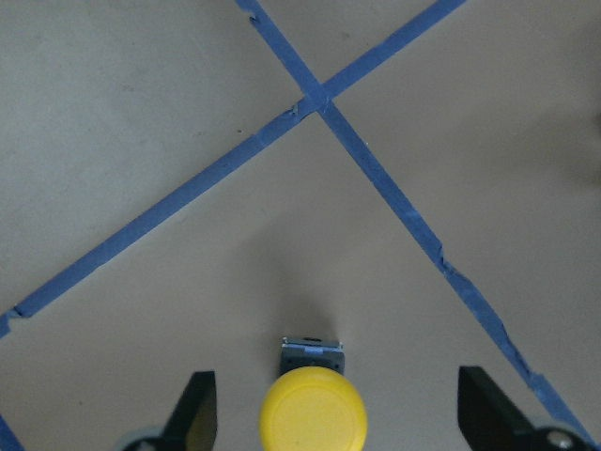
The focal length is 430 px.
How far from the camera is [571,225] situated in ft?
0.761

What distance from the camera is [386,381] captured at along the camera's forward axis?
22.6 cm

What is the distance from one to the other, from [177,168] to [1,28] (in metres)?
0.130

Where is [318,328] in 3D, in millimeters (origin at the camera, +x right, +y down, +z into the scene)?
(7, 56, 229)

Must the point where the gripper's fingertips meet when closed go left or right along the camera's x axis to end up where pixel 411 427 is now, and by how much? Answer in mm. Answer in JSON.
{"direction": "right", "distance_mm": 44}

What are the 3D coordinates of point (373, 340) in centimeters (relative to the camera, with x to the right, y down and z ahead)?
(3.5, 6.2, 22.8)

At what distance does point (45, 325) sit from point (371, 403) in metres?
0.177

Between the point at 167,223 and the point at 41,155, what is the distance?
0.080 metres

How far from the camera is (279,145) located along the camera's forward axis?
0.777 ft

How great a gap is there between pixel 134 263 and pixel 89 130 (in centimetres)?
7.8

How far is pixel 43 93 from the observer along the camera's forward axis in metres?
0.240

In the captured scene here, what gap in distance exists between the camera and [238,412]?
0.741ft

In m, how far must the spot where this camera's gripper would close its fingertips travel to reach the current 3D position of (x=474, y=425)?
0.049

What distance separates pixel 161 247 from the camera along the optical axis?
0.764ft

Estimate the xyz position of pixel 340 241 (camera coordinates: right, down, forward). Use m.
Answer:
(0.018, 0.010, 0.232)

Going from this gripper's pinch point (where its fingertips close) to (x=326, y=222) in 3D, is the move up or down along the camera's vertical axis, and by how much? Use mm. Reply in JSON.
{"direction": "up", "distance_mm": 60}

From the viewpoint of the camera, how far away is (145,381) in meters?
0.227

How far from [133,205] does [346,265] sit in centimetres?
11.9

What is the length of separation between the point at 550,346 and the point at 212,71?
23.4cm

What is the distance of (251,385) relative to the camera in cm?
22.7

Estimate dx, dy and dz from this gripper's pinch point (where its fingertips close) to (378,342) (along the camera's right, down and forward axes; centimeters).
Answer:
(2.7, 0.3, 6.8)

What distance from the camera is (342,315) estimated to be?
229 millimetres
